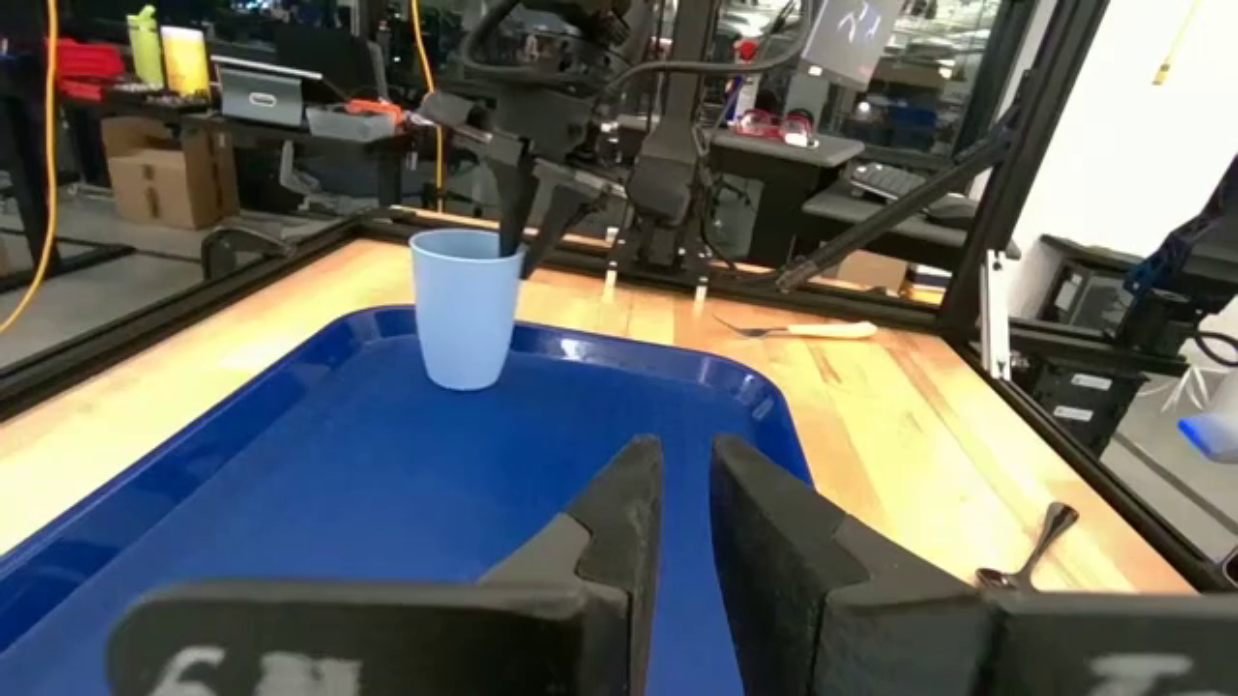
- If the cup should be pushed away from the thin handle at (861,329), do the fingers go on its right or left side in the camera image?
= right
- Which way should the camera pan to bring the thin handle to the middle of the frame: left or right?
= right
- If this were one lens of a stereo pair, which would show the larger disparity between left and right images: the cup or the thin handle?
= the cup
- A rope from the camera is just long enough to reach the cup. Would it reach the thin handle too?
= no
